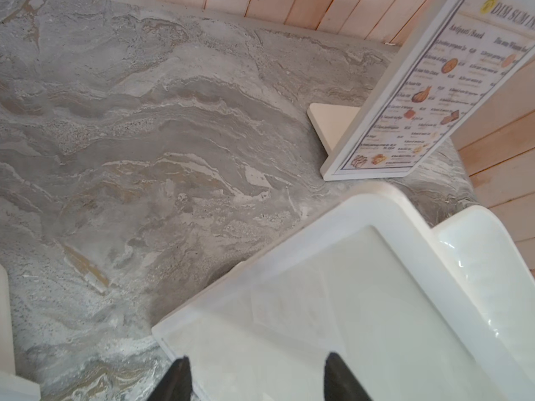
What left-right and up-down translation of the end effector aligns it with the Special Menu holder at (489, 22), leaving depth alone in centimetres? Leave out the unit. Use signs: + is left and up.
-19.1, +10.8

Tell me the along-axis distance from the gripper's tips to the Special Menu holder. In centimetres, please. Leave out the unit.
21.0

